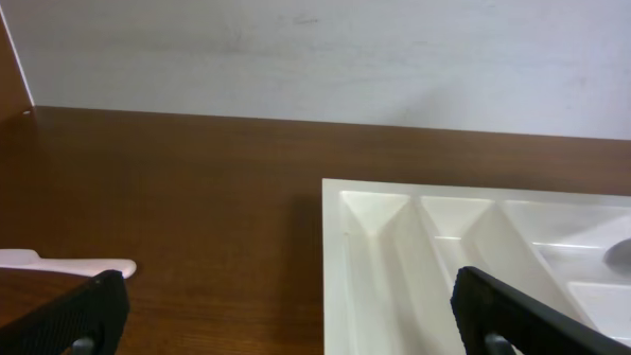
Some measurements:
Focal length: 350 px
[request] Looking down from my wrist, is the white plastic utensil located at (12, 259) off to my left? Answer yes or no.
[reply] Yes
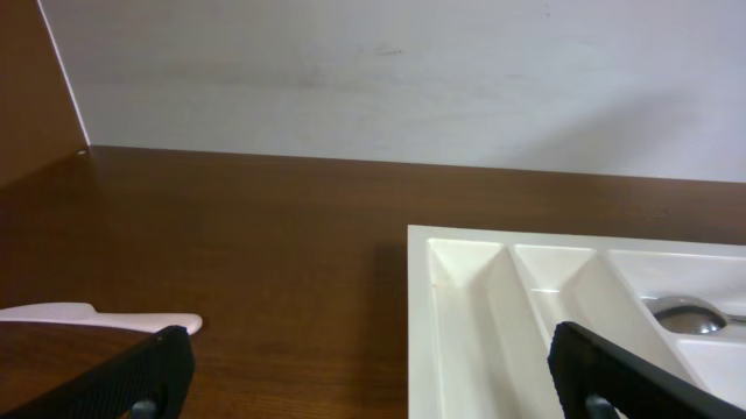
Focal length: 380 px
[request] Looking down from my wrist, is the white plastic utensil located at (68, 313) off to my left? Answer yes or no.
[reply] Yes
